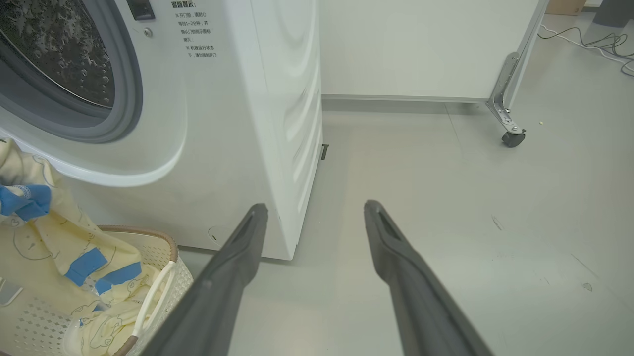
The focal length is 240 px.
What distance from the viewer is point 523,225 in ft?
1.82

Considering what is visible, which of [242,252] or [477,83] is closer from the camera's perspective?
[242,252]

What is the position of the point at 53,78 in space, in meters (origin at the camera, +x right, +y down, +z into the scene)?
(-0.415, -0.156, 0.368)

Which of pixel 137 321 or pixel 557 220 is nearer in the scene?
pixel 137 321

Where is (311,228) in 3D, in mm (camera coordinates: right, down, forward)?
(-13, 121, 580)

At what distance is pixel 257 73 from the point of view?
0.26 m

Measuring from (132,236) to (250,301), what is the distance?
251mm

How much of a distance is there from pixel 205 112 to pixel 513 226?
664mm

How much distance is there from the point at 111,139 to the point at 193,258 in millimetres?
301

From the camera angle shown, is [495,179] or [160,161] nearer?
[160,161]

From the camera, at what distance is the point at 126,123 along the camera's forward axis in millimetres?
321

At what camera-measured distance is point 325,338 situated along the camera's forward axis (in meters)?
0.42

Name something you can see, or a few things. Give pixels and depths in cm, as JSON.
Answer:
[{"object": "washing machine", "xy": [237, 98], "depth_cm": 24.7}, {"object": "caster", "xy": [509, 138], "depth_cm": 73.8}, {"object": "basket", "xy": [163, 244], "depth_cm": 43.3}]

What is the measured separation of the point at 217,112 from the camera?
263 mm

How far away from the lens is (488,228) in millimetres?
555

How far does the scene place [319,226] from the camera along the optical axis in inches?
22.97

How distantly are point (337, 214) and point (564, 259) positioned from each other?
0.48 metres

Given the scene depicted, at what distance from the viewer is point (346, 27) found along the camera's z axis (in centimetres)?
73.6
